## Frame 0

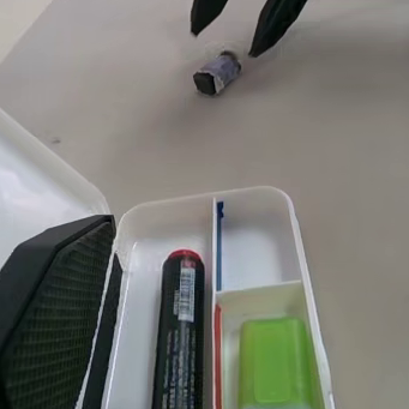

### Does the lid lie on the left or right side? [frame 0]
right

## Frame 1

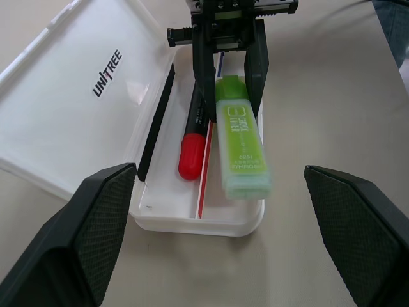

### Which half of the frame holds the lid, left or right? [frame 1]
left

